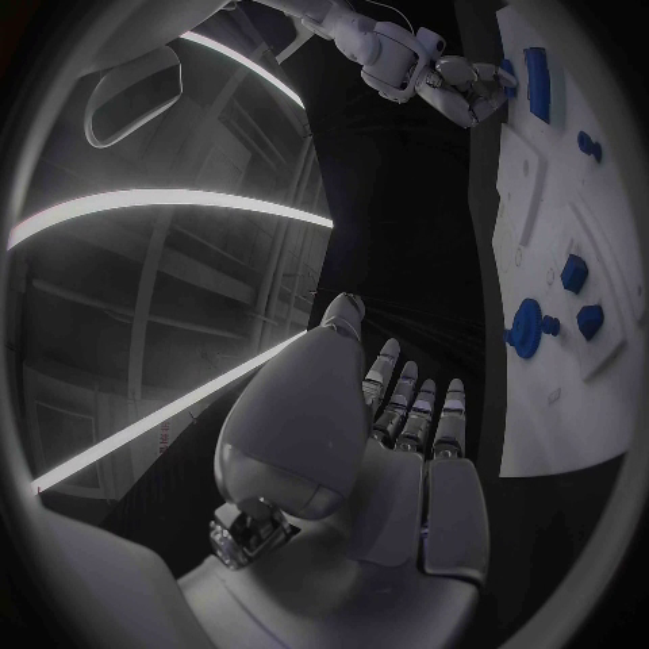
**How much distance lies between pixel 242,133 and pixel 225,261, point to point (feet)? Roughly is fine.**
4ft

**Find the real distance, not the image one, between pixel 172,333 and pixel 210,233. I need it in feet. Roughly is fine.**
3ft

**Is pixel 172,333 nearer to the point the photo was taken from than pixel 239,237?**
yep

